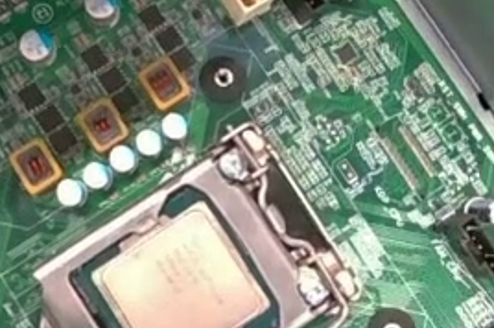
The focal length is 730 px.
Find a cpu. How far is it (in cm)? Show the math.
Pixel: (177, 284)
Endpoints: (122, 324), (237, 250)
Size in pixels = sqrt((237 - 122)^2 + (324 - 250)^2) = 137 px
Actual size ≈ 3.2 cm
Depth = focal length * actual size / size in pixels = 730 * 3.2 / 137 = 17.1 cm
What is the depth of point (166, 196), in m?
0.177
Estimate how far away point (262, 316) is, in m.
0.174
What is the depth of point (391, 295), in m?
0.181
